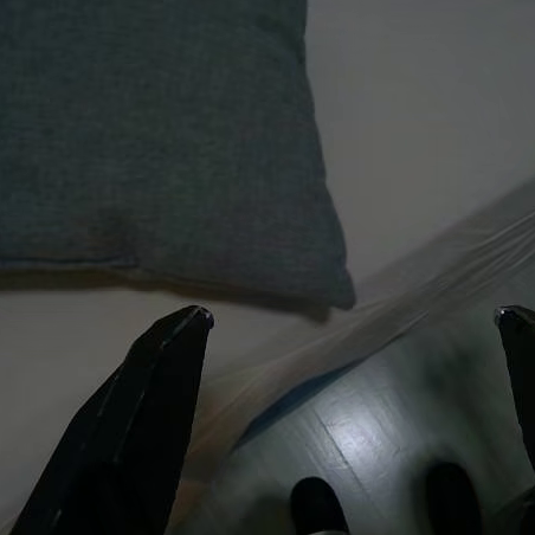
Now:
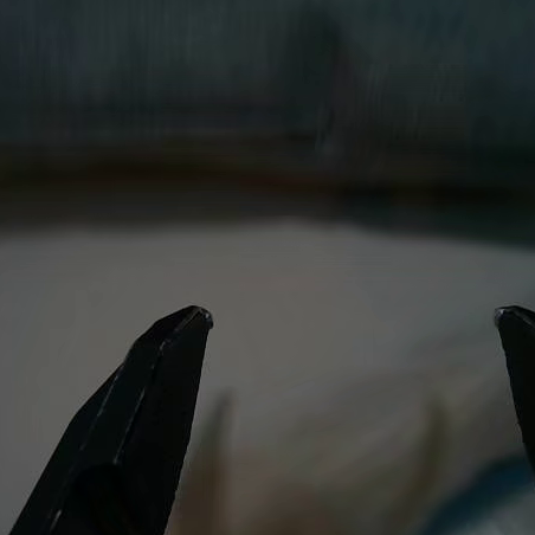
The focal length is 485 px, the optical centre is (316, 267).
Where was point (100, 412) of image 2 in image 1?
on the gripper
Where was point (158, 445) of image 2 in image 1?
on the gripper
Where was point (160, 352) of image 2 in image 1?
on the gripper
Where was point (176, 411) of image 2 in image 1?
on the gripper
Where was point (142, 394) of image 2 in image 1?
on the gripper
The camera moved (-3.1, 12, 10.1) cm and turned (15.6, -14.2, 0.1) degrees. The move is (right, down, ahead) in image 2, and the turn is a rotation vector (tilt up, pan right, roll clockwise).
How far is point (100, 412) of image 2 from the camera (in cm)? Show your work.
Same point in image 1: it moves with the camera, so can't triangulate
Depth ~ 7.4 cm
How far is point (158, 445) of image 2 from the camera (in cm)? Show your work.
Same point in image 1: it moves with the camera, so can't triangulate
Depth ~ 8.2 cm
